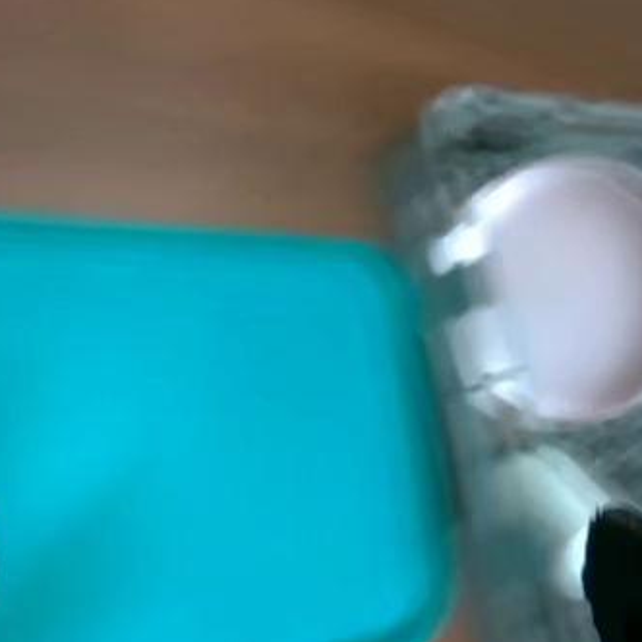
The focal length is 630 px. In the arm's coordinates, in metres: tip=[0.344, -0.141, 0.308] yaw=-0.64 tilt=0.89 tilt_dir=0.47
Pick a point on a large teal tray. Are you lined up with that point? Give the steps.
Large teal tray: at (151, 383)
Where the gripper would land, going straight down: (16, 510)
Error right in the picture ~ 0.073 m
Error up in the picture ~ 0.082 m
Picture right, in the arm's axes = (cos(yaw), sin(yaw)) = (cos(-0.64), sin(-0.64)) = (0.802, -0.597)
Picture up, in the arm's axes = (-sin(yaw), cos(yaw)) = (0.597, 0.802)
Move = error right * picture right + error up * picture up = 0.073 * (0.802, -0.597) + 0.082 * (0.597, 0.802) = (0.107, 0.022) m
Target = tip + move = (0.344, -0.141) + (0.107, 0.022) = (0.451, -0.119) m
Distance to move = sqrt(0.107**2 + 0.022**2) = 0.109 m
Lined up (within 0.02 m)? 0.109 >= 0.02, so no
